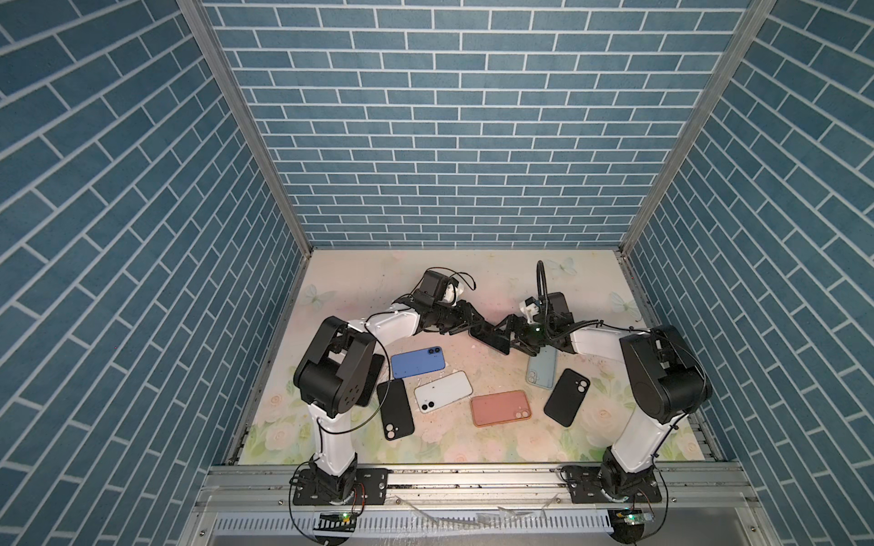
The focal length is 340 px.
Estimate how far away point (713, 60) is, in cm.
80.7
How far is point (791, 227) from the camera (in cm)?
65.8
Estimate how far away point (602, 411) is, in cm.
87.0
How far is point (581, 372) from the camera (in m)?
0.935
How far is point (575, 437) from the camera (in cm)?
82.5
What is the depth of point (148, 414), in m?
0.616
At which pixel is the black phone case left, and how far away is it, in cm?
(396, 411), 85.9 cm
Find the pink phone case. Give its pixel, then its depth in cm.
(496, 408), 87.1 cm
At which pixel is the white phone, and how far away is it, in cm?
(450, 387), 90.2 cm
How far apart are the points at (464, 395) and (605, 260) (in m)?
0.727
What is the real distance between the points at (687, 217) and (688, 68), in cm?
37.3
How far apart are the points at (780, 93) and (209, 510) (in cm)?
148.6
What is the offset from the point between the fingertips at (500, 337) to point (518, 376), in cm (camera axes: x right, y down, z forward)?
4.6, 10.2, -3.3
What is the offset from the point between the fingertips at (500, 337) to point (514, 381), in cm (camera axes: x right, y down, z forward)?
3.2, 11.4, -4.6
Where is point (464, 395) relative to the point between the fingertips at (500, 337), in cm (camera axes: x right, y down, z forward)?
-10.4, 14.2, -7.3
